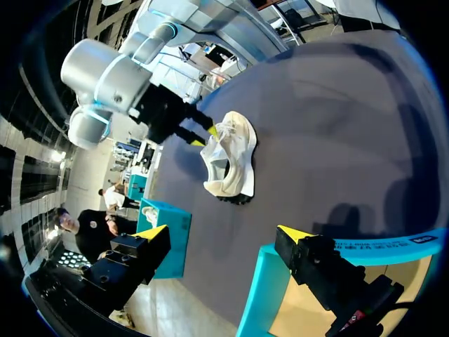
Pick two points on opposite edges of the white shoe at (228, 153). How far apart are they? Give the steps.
True size ≈ 13.7 cm
Edges: (200, 152), (251, 155)
Size in pixels = √((251 - 200)² + (155 - 152)²) = 51 px
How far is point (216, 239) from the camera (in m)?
0.430
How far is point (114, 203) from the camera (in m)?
3.466
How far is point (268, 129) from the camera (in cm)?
39.6
